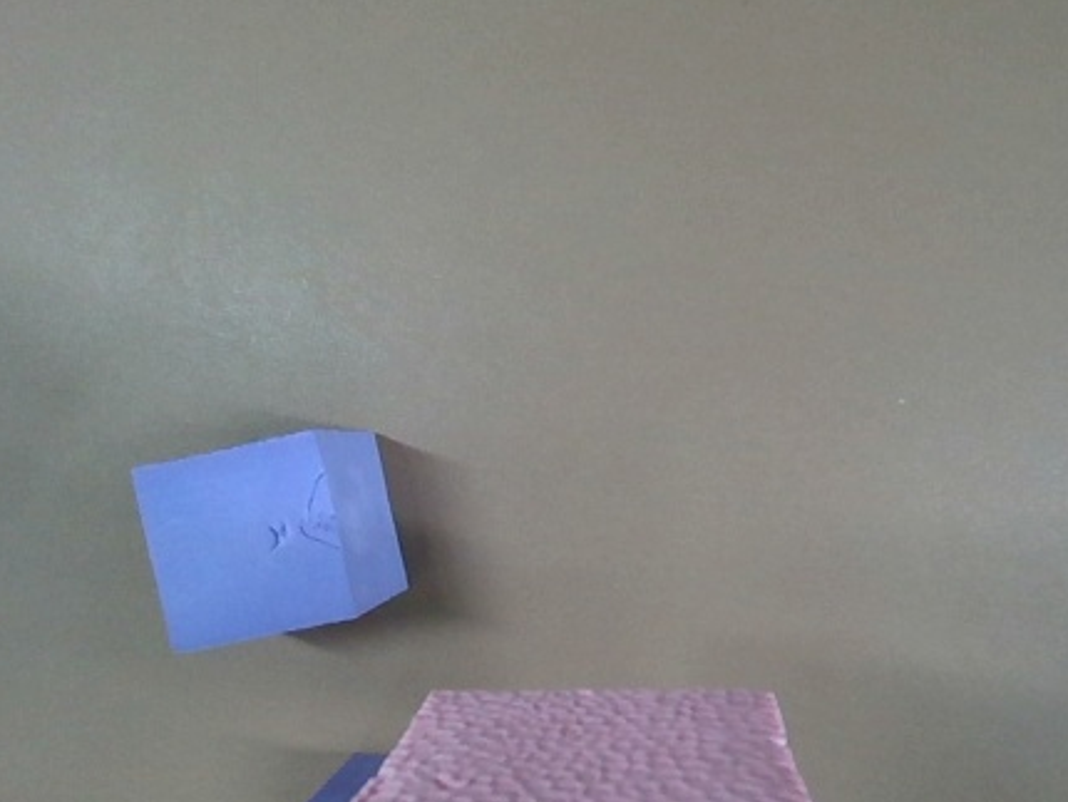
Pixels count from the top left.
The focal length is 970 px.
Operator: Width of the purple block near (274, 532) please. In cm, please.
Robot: ~7.8 centimeters.
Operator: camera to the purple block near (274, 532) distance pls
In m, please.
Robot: ~0.295 meters.
